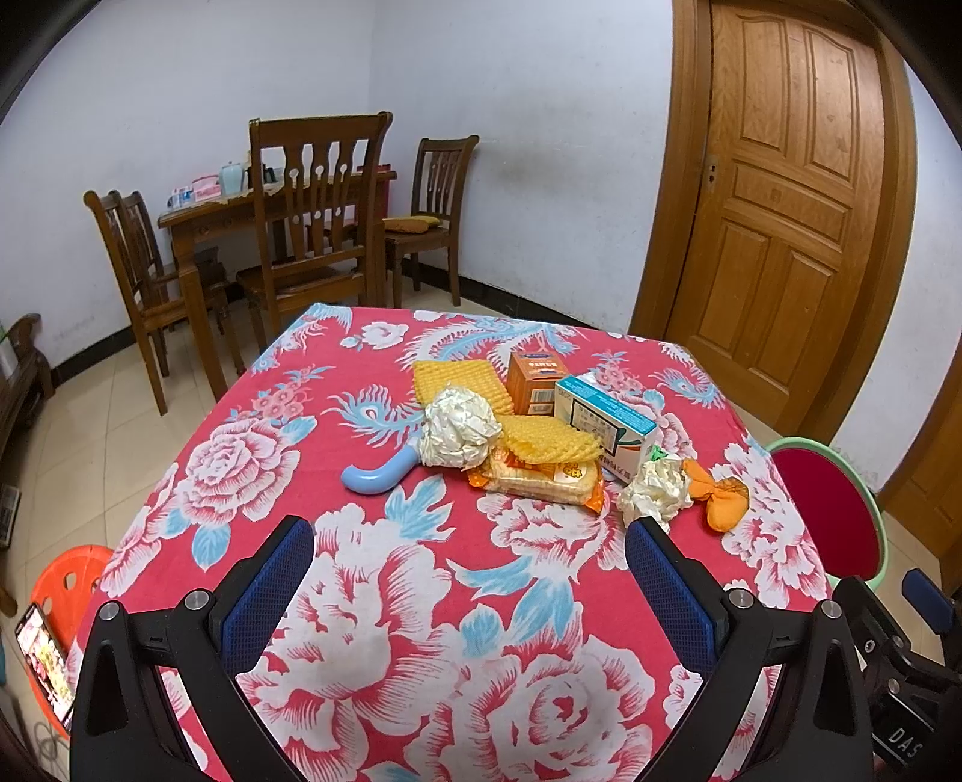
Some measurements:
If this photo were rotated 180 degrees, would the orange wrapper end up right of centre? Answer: no
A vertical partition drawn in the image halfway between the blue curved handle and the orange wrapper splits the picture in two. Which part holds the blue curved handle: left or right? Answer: left
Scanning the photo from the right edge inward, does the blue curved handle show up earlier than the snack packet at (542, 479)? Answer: no
